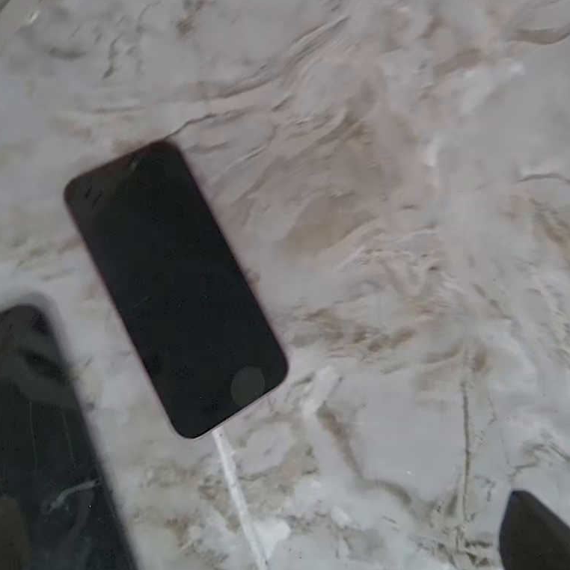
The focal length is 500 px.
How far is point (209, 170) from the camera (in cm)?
30.1
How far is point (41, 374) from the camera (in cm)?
25.2
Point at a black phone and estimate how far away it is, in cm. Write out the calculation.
Pixel: (209, 351)
Edge pixels: (113, 160), (238, 410)
Size in the image = √((238 - 113)² + (410 - 160)²) = 280 px
Physical size ≈ 14.4 cm
Depth = focal length · physical size / size in the image = 500 · 14.4 / 280 = 25.7 cm
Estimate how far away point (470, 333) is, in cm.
30.9
